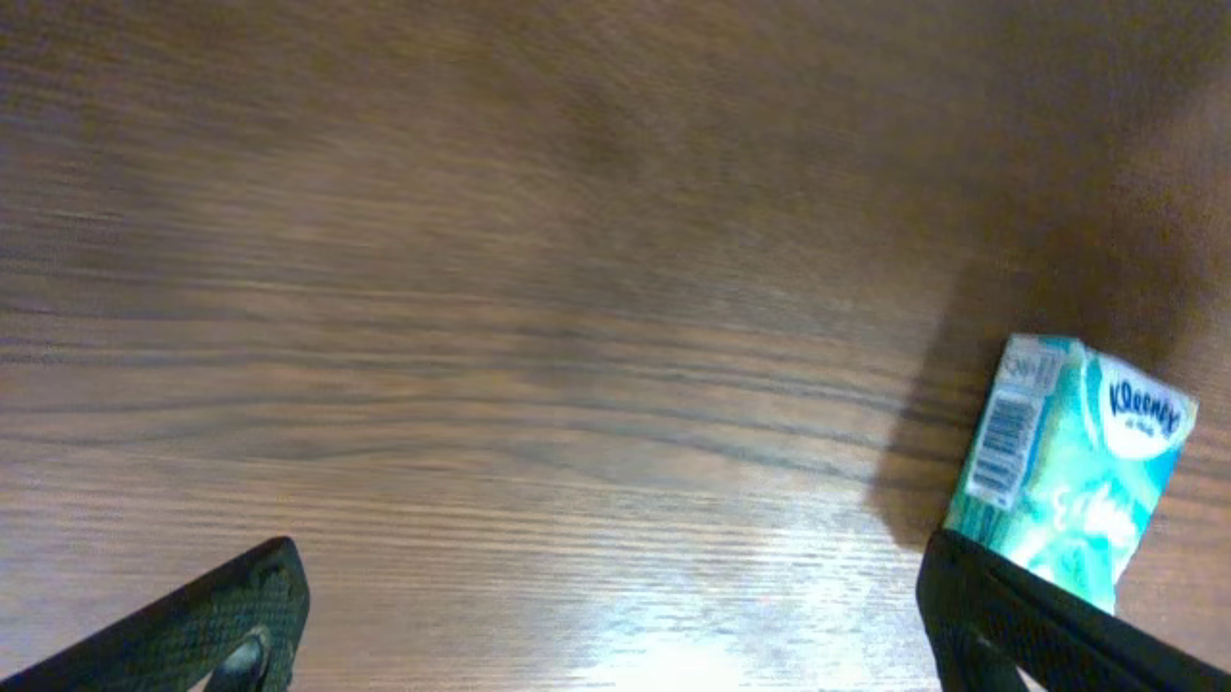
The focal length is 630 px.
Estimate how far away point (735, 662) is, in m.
0.179
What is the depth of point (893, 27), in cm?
15.7
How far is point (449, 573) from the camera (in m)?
0.151
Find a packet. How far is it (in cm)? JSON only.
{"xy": [1087, 423], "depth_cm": 16.4}
